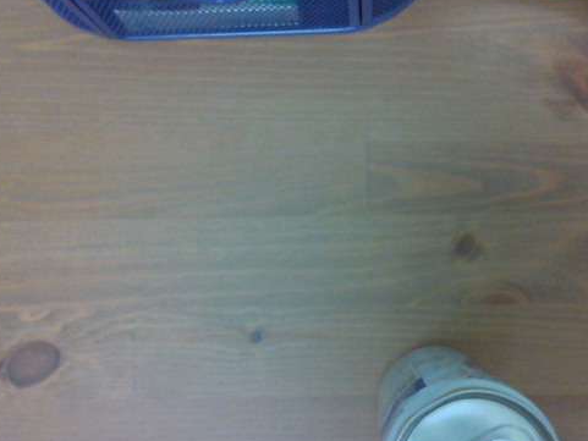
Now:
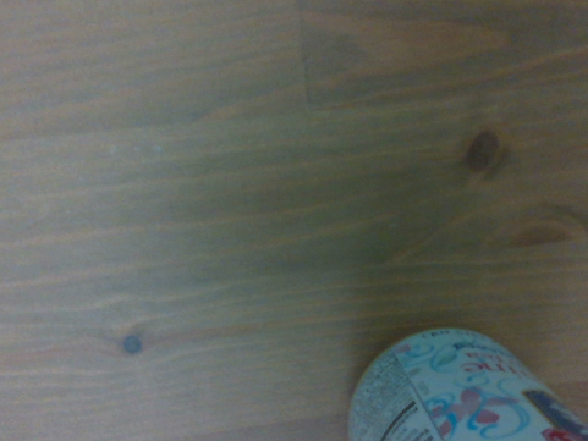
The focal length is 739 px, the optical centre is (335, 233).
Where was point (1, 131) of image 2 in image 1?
[206, 212]
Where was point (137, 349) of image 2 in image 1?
[258, 340]
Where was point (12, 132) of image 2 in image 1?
[211, 213]
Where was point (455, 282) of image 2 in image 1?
[445, 322]
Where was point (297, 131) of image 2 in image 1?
[360, 225]
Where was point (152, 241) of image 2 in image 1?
[274, 278]
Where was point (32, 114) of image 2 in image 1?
[222, 205]
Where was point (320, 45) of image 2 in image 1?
[377, 181]
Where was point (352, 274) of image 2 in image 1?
[384, 310]
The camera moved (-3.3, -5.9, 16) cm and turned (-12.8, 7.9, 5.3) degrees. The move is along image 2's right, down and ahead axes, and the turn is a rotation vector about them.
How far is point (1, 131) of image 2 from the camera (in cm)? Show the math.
Same point in image 1: (206, 212)
Lens distortion: small
With the camera's turn undone = (206, 212) rotated by (12.8, -7.9, -5.3) degrees = (82, 57)
Disparity in x = 82 - 1 = 81 px
Pixels from centre = 82 - 335 = -253 px
Depth = (focal length * move right - pixels from centre * move ahead) / disparity = (739 * (-3.3) - (-253) * 16) / 81 = (-2438.7 - (-4048)) / 81 = 1609.3 / 81 = 19.9 cm
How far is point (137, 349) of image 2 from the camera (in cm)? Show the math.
Same point in image 1: (258, 340)
Lens distortion: small
With the camera's turn undone = (258, 340) rotated by (12.8, -7.9, -5.3) degrees = (156, 186)
Disparity in y = 186 - 349 = -163 px
Pixels from centre = 186 - 233 = -47 px
Depth = (focal length * move down - pixels from centre * move ahead) / disparity = (739 * (-5.9) - (-47) * 16) / (-163) = (-4360.1 - (-752)) / (-163) = -3608.1 / (-163) = 22.1 cm
